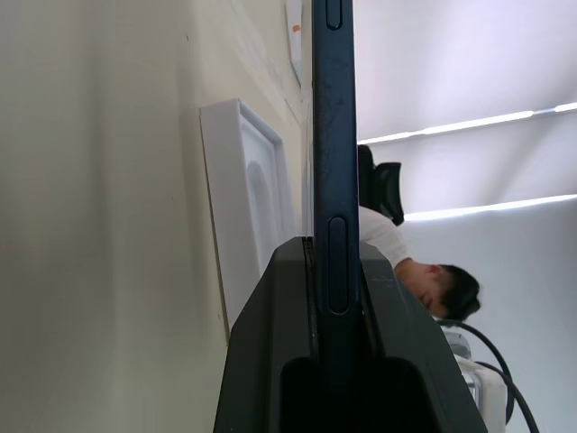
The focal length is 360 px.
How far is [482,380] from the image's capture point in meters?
0.192

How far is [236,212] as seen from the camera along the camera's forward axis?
20.1 centimetres

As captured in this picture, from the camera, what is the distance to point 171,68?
187 mm

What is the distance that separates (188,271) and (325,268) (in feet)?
0.400

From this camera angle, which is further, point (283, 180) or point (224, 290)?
point (283, 180)

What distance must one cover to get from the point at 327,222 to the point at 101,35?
127 millimetres

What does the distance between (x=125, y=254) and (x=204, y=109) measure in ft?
0.358

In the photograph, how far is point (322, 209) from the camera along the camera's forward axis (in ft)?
0.221

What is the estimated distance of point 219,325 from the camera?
19.5cm

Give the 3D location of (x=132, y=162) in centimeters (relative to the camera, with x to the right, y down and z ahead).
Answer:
(-6.3, -2.2, 14.3)

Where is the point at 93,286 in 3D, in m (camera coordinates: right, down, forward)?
(-0.063, 0.022, 0.114)

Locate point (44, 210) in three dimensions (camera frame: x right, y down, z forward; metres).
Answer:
(-0.070, -0.002, 0.101)

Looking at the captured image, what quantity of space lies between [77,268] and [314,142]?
8.7cm

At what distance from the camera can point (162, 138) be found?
0.554ft

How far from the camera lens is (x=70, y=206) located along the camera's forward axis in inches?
4.35

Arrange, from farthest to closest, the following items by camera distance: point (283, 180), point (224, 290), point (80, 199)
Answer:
point (283, 180) > point (224, 290) > point (80, 199)

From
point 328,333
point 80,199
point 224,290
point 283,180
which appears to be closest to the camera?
point 328,333

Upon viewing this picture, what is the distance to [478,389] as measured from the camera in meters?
0.191

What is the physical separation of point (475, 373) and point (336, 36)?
199 mm

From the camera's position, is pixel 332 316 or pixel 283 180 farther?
pixel 283 180

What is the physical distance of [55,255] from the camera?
0.337 feet

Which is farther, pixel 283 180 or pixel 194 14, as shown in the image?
pixel 283 180

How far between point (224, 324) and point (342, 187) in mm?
155
